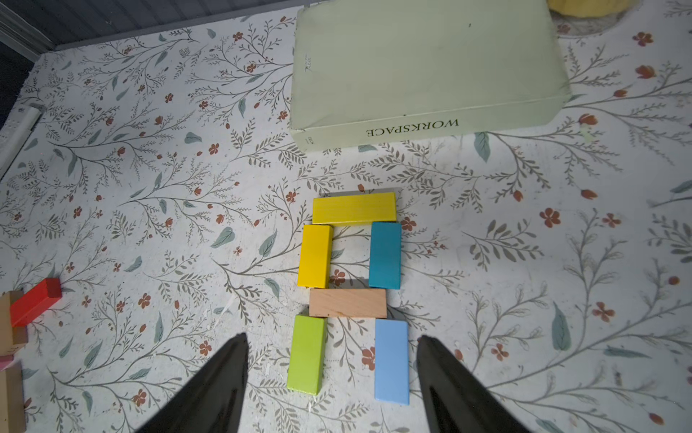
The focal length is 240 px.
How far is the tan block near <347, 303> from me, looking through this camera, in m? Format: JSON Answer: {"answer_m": 0.235}
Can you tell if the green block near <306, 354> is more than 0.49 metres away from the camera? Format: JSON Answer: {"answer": false}
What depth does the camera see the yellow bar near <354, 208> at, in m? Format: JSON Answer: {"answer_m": 0.261}
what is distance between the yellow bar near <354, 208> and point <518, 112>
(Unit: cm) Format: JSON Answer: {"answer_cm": 18.3}
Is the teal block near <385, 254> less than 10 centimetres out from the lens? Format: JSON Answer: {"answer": false}
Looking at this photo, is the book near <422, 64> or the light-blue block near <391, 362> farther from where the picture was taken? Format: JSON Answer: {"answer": "book"}
